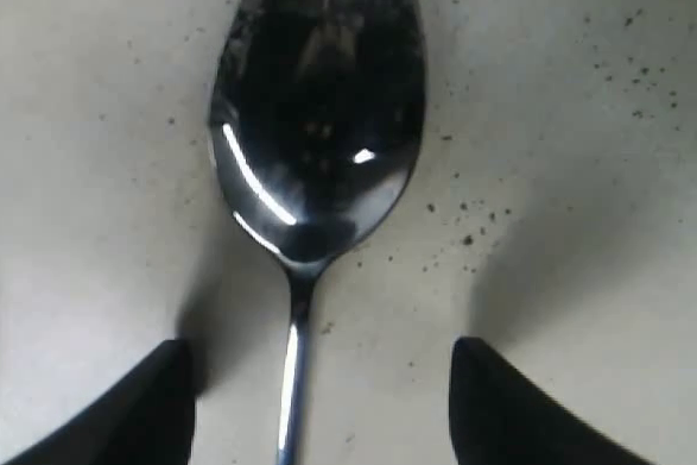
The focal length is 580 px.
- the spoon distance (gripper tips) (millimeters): 56
